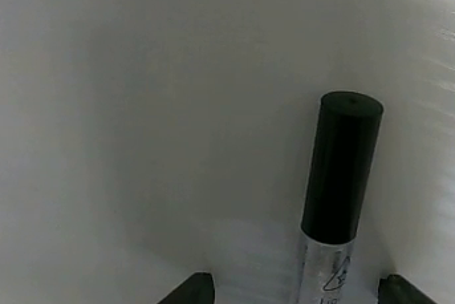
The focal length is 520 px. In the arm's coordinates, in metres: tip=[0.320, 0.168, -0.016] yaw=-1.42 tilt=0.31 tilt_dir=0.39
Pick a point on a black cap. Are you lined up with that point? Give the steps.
Black cap: at (349, 117)
Going straight down, the gripper lands at: (294, 282)
Error right in the image ~ 0.012 m
Error up in the image ~ 0.055 m
Image right, in the arm's axes = (cos(yaw), sin(yaw)) = (cos(-1.42), sin(-1.42)) = (0.150, -0.989)
Image up, in the arm's axes = (-sin(yaw), cos(yaw)) = (0.989, 0.150)
Move = error right * image right + error up * image up = 0.012 * (0.150, -0.989) + 0.055 * (0.989, 0.150) = (0.056, -0.004) m
Goal = tip + move = (0.320, 0.168) + (0.056, -0.004) = (0.376, 0.164) m
Distance to move = sqrt(0.056**2 + (-0.004)**2) = 0.056 m
Lined up (within 0.02 m)? 0.056 >= 0.02, so no
